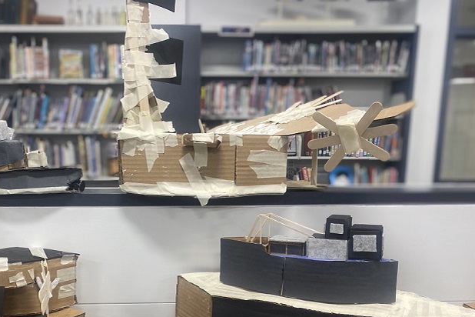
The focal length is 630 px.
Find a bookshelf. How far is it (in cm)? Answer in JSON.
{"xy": [310, 79], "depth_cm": 321.0}
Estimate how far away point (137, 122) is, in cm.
124.4
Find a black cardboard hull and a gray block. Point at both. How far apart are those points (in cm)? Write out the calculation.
Black cardboard hull: at (307, 275), depth ≈ 113.2 cm
Gray block: at (327, 248), depth ≈ 114.1 cm
Offset in the image plane ≈ 6.1 cm
Depth offset = 114.1 - 113.2 = 0.9 cm
Straight-line distance = √(offset in the image plane² + depth offset²) = √(6.1² + 0.9²) = 6.2 cm
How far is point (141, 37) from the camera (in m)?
1.22
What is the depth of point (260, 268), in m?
1.17
